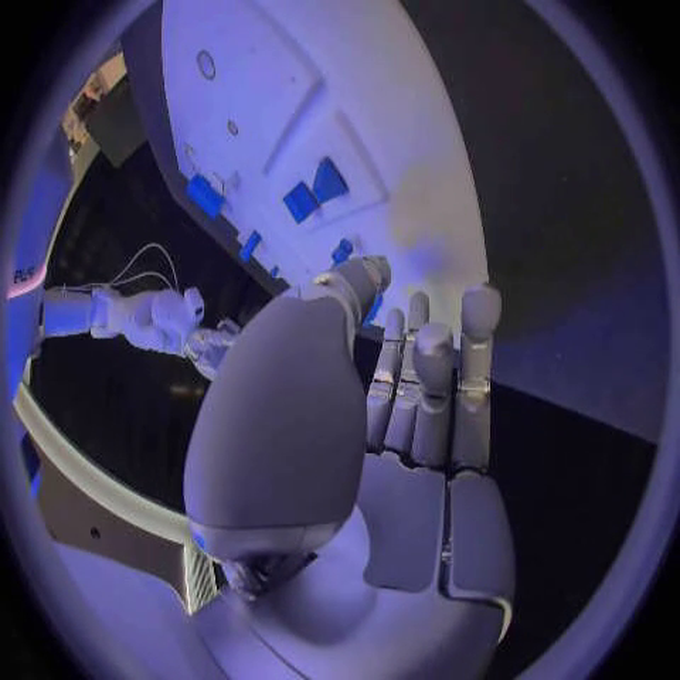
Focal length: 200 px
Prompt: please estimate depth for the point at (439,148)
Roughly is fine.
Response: ~3 inches

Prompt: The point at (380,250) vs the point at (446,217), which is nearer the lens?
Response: the point at (446,217)

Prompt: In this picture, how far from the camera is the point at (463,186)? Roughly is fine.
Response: ~3 inches

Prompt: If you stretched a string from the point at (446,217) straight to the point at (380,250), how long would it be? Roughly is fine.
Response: ~3 inches

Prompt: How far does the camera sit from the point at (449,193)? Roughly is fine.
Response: ~3 inches

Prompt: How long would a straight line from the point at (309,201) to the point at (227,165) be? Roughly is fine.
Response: ~5 inches

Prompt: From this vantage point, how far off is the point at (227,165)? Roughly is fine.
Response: ~6 inches

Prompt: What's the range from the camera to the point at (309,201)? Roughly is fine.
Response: ~5 inches

